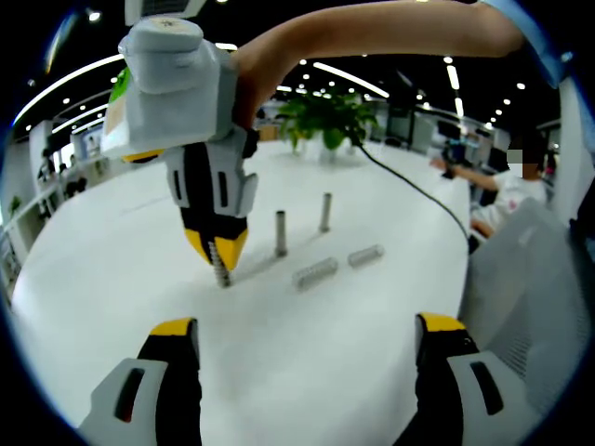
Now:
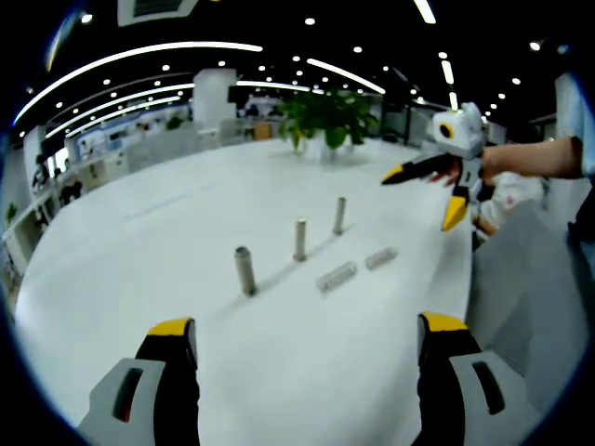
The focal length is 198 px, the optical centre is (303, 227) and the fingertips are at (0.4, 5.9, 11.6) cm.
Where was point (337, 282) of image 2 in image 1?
[315, 277]
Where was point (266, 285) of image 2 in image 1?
[242, 278]
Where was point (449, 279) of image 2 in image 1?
[442, 280]
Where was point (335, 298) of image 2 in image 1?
[314, 294]
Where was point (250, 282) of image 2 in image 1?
[225, 273]
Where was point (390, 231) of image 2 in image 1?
[379, 230]
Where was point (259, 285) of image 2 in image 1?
[236, 278]
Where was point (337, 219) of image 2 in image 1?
[324, 216]
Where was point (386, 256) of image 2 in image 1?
[372, 254]
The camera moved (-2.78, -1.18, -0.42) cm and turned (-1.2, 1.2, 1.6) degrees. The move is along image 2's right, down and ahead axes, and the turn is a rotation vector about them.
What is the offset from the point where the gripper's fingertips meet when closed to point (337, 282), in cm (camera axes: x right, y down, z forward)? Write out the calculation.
Same point in image 1: (315, 277)
Lens distortion: small
Corrected for the turn = (315, 277) rotated by (1.2, -1.2, -1.6) degrees = (312, 272)
Shift in x = 312 − 337 = -25 px
Pixels from centre = 312 − 303 = 9 px
Depth = (focal length × move right − pixels from centre × move ahead) ÷ shift = (198 × (-2.78) − 9 × (-0.42)) ÷ (-25) = (-550.44 − (-3.78)) ÷ (-25) = -546.66 ÷ (-25) = 21.9 cm
Right of the camera ≈ 3.8 cm
Down from the camera ≈ 6.2 cm
From the fingertips = (right, down, depth) − fingertips = (3.8, 6.2, 21.9) − (0.4, 5.9, 11.6) = (3.4, 0.3, 10.3) cm
Between the fingers? no
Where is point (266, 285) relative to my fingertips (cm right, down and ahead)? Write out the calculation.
Same point in image 1: (242, 278)
Lens distortion: small
Corrected for the turn = (242, 278) rotated by (1.2, -1.2, -1.6) degrees = (239, 276)
Shift in x = 239 − 266 = -27 px
Pixels from centre = 239 − 303 = -64 px
Depth = (focal length × move right − pixels from centre × move ahead) ÷ shift = (198 × (-2.78) − (-64) × (-0.42)) ÷ (-27) = (-550.44 − 26.88) ÷ (-27) = -577.32 ÷ (-27) = 21.4 cm
Right of the camera ≈ -4.2 cm
Down from the camera ≈ 6.5 cm
From the fingertips = (right, down, depth) − fingertips = (-4.2, 6.5, 21.4) − (0.4, 5.9, 11.6) = (-4.6, 0.6, 9.8) cm
Between the fingers? no
